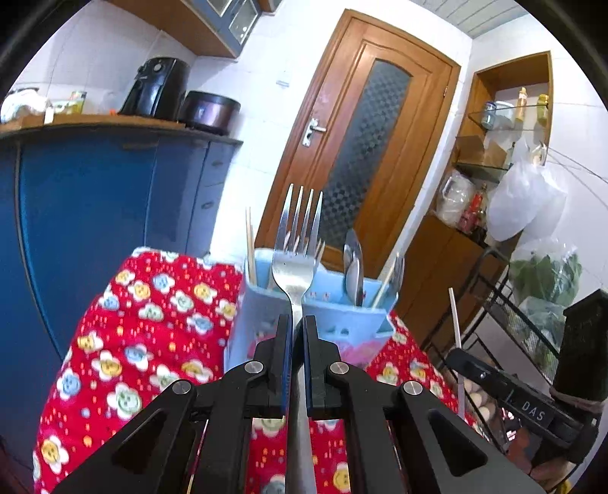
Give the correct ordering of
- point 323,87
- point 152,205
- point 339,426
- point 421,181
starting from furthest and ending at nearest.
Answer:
point 421,181, point 323,87, point 152,205, point 339,426

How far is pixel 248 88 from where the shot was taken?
1.108 m

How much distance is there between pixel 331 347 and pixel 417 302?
1166mm

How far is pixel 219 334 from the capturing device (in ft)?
0.995

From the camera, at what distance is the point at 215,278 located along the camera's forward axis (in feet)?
1.316

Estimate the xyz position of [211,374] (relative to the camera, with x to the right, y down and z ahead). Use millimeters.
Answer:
(-104, 136, 242)

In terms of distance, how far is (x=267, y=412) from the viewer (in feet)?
0.215

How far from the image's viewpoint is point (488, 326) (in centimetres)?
54.3

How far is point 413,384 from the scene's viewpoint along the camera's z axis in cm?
6.5

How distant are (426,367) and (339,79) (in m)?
1.449

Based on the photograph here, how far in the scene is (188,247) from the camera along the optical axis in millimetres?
1136

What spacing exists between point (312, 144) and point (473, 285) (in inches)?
44.93

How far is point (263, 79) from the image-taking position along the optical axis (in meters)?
1.083

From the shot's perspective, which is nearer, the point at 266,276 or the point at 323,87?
the point at 266,276

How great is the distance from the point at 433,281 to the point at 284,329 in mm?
1121

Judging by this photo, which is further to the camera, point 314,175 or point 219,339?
point 314,175

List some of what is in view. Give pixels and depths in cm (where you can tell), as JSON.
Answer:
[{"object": "brown wooden door", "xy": [365, 152], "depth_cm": 126.0}, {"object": "metal fork", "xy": [298, 247]}]

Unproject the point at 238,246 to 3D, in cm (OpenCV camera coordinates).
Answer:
(-41.0, -9.5, 154.5)
